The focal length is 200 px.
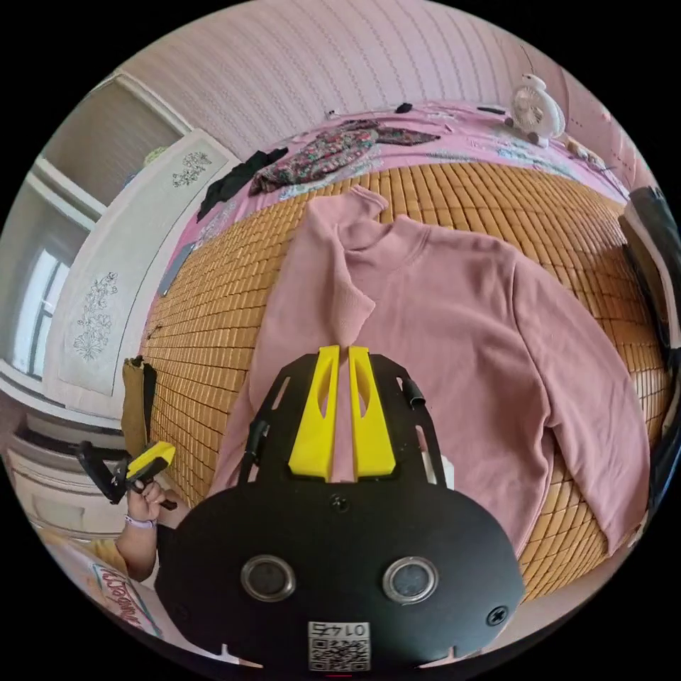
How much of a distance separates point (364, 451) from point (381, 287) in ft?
0.71

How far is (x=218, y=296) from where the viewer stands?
40.8cm

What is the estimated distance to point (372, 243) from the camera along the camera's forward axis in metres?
0.25

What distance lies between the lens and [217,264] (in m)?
0.48

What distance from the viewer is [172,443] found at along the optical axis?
0.34 m

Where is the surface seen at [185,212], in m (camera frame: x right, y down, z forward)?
(-0.892, -0.773, 0.779)

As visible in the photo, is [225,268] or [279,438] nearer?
[279,438]

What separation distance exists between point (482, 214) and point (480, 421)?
0.30 m

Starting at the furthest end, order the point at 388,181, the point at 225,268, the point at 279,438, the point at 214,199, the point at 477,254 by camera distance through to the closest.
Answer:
the point at 214,199
the point at 225,268
the point at 388,181
the point at 477,254
the point at 279,438

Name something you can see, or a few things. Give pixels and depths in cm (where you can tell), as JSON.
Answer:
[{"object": "bamboo mat", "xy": [213, 319], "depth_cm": 38.4}, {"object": "small white fan", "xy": [535, 103]}, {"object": "pink hoodie", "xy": [462, 319], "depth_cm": 19.6}, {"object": "floral garment", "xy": [326, 149]}, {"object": "black garment", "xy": [235, 181], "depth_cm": 71.3}, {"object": "brown cloth", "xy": [131, 403]}]

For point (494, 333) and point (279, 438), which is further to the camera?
point (494, 333)

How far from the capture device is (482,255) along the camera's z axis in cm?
19.2

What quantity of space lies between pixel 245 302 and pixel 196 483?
1.242ft

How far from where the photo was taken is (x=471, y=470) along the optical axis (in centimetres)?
14.5

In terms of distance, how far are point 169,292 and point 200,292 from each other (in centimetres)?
36.3

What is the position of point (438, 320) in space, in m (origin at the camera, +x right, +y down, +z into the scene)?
(0.111, -0.030, 0.208)

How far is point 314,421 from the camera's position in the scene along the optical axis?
73 millimetres

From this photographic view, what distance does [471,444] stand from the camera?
0.15 metres
